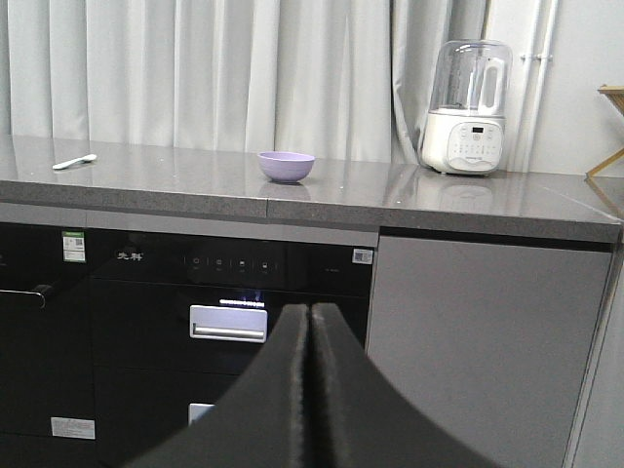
Query: At which pixel can you see the white blender, and how far away, in m?
Result: [465, 108], 1.39 m
Query: Estimate the distance from the camera to the lavender bowl. Measure in m.
Result: 1.07 m
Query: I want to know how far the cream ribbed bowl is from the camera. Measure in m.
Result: not in the image
